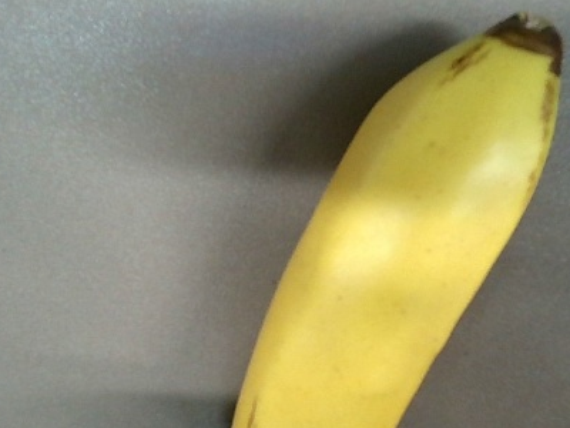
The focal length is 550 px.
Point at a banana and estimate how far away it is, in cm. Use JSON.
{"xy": [429, 191], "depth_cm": 9.6}
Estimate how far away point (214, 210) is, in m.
0.13
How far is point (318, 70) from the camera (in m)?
0.12
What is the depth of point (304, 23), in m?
0.12
